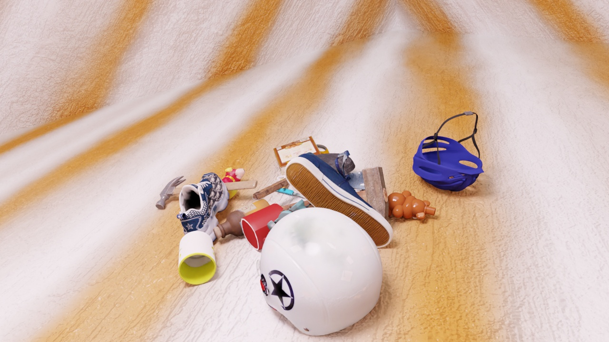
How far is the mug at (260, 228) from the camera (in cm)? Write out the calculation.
Endpoints: (277, 203), (253, 247)
True size ≈ 12.2 cm
Size in pixels = √((277 − 253)² + (247 − 203)²) = 50 px
Focal length ≈ 440 px
Depth = focal length × true size ÷ size in pixels = 440 × 12.2 ÷ 50 = 107.4 cm
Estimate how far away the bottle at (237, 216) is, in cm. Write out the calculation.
Endpoints: (220, 239), (262, 198)
True size ≈ 15.3 cm
Size in pixels = √((262 − 220)² + (239 − 198)²) = 59 px
Depth = focal length × true size ÷ size in pixels = 440 × 15.3 ÷ 59 = 114.1 cm
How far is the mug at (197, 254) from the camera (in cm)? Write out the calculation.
Endpoints: (196, 230), (196, 285)
True size ≈ 12.7 cm
Size in pixels = 285 − 230 = 55 px
Depth = focal length × true size ÷ size in pixels = 440 × 12.7 ÷ 55 = 101.6 cm
